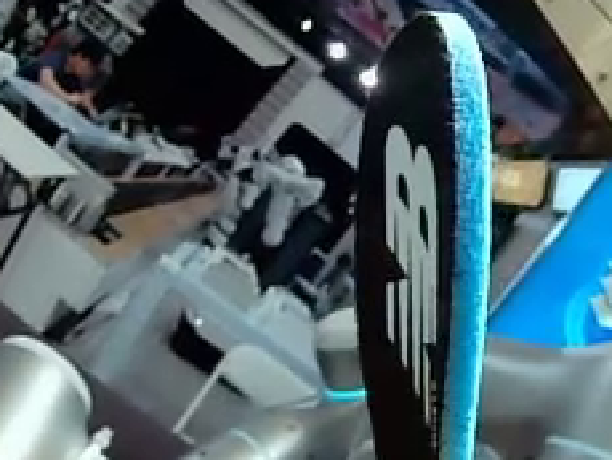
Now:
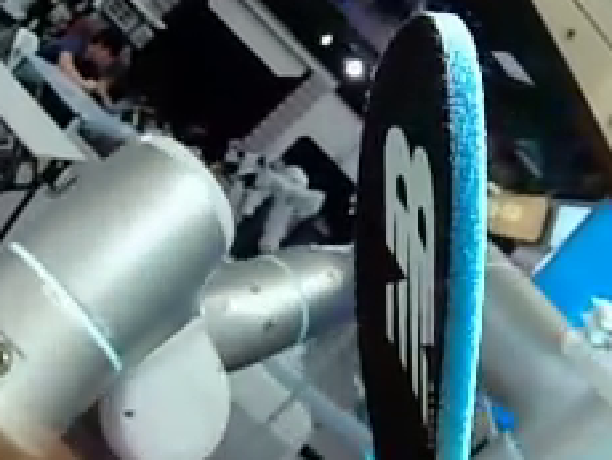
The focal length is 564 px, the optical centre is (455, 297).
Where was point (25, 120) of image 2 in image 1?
[12, 144]
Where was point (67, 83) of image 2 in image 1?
[51, 100]
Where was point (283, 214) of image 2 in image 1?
[283, 204]
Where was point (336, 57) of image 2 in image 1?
[318, 41]
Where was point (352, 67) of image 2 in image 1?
[336, 50]
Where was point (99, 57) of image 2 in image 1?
[80, 69]
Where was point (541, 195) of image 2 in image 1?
[538, 158]
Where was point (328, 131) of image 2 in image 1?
[318, 116]
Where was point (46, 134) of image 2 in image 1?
[35, 154]
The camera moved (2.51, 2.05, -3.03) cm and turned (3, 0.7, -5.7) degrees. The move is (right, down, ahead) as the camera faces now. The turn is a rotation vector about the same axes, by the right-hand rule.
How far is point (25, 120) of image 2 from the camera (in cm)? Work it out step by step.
In image 1: (12, 144)
Lens distortion: too large to triangulate
Depth ≈ 159.5 cm
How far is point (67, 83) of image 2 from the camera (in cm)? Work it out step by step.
In image 1: (51, 100)
Lens distortion: too large to triangulate
Depth ≈ 253.7 cm
